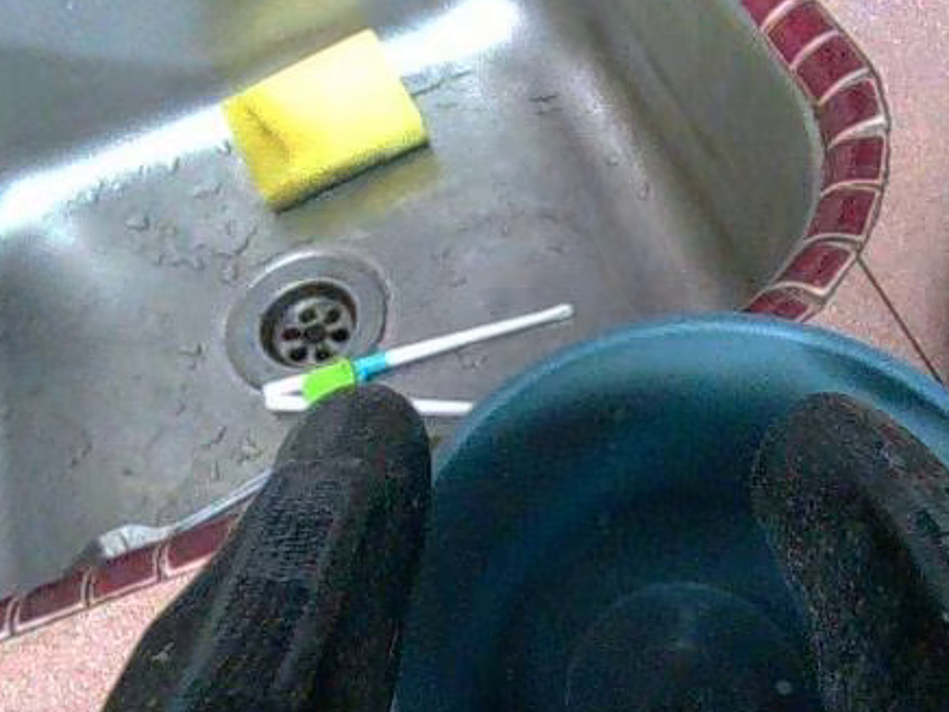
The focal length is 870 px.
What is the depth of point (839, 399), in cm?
10.3
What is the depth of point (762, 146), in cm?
30.3
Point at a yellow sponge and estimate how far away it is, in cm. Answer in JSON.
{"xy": [334, 114], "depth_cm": 46.0}
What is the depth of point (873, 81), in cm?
25.4
